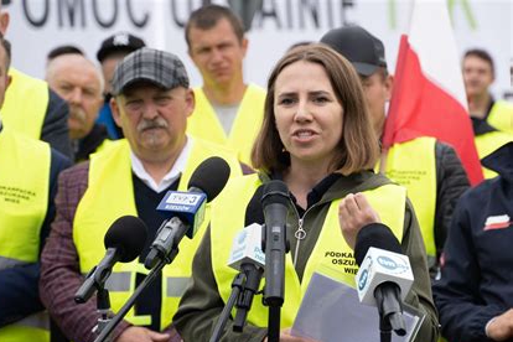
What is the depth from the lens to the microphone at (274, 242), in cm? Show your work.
Edge pixels: (275, 179), (275, 305)
Actual span across the line of sight ≈ 38.4 cm
Span in pixels = 305 − 179 = 126 px
Focal length ≈ 2330 px
Depth = focal length × actual span / span in pixels = 2330 × 38.4 / 126 = 710.1 cm
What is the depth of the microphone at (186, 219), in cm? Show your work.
Edge pixels: (218, 156), (147, 269)
Actual span across the line of sight ≈ 44.3 cm
Span in pixels = √((218 − 147)² + (269 − 156)²) = 133 px
Depth = focal length × actual span / span in pixels = 2330 × 44.3 / 133 = 776.1 cm
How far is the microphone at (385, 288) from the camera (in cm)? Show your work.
Edge pixels: (387, 226), (391, 329)
Actual span across the line of sight ≈ 30.8 cm
Span in pixels = √((391 − 387)² + (329 − 226)²) = 103 px
Depth = focal length × actual span / span in pixels = 2330 × 30.8 / 103 = 696.7 cm
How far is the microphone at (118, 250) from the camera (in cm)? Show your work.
Edge pixels: (126, 215), (82, 303)
Actual span across the line of sight ≈ 33.7 cm
Span in pixels = √((126 − 82)² + (303 − 215)²) = 98 px
Depth = focal length × actual span / span in pixels = 2330 × 33.7 / 98 = 801.2 cm
